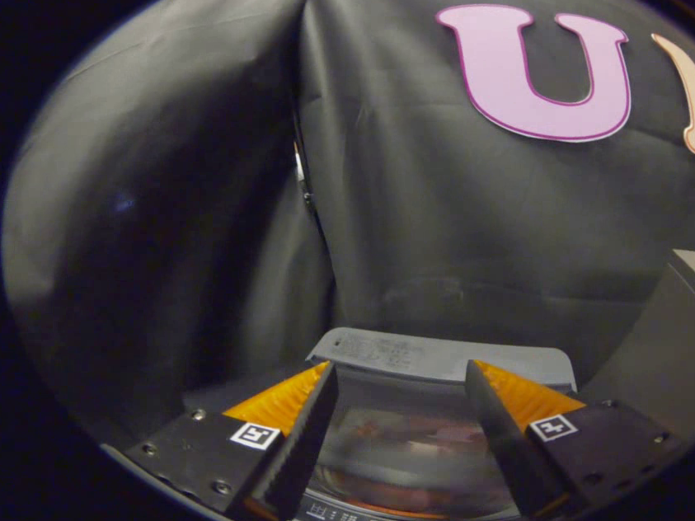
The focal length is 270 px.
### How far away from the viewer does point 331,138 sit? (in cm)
38 cm

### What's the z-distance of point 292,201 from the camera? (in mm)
457 mm

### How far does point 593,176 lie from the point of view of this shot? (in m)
0.25 m

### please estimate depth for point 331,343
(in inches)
15 in

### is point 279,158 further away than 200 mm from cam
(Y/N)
Y

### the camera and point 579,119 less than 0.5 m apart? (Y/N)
Y

